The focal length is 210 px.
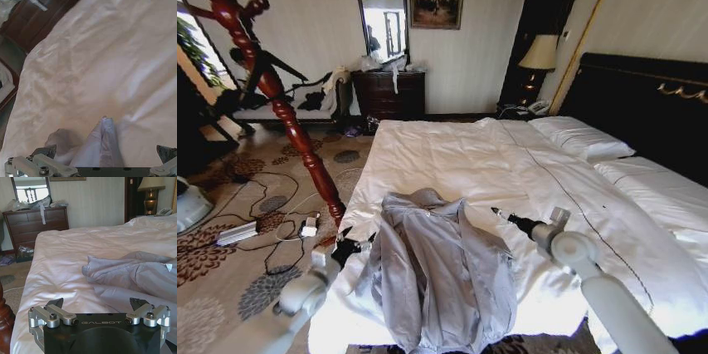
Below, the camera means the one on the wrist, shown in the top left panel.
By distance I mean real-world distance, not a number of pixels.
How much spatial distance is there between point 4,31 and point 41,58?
193.6 centimetres

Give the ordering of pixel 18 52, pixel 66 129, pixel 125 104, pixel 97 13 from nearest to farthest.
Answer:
1. pixel 125 104
2. pixel 66 129
3. pixel 97 13
4. pixel 18 52

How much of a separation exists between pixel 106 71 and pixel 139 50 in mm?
123

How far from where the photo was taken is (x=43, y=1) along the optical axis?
283.4 centimetres

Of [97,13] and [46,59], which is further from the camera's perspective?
[46,59]

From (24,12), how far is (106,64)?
101.27 inches

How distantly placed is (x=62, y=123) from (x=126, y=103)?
24.5cm

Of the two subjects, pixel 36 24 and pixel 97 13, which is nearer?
pixel 97 13

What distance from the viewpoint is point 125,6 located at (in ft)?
2.725

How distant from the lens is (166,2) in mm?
592

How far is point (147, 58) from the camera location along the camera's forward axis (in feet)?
1.716

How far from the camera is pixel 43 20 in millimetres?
2962

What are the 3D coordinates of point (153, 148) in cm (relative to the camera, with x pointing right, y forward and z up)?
(11.7, 37.3, -10.9)

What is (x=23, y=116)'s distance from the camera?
3.152ft

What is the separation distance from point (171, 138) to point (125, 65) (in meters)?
0.276

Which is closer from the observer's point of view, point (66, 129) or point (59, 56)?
point (66, 129)

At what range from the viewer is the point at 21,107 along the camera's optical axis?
1071 millimetres

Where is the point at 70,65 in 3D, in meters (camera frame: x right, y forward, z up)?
(-0.074, 0.895, 0.096)

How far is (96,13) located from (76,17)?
312mm

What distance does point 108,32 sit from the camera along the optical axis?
2.646 feet

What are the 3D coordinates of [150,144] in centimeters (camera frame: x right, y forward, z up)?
(11.6, 38.0, -10.4)

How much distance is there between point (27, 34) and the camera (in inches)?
120.33

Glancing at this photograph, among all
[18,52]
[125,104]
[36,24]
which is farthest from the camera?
[18,52]
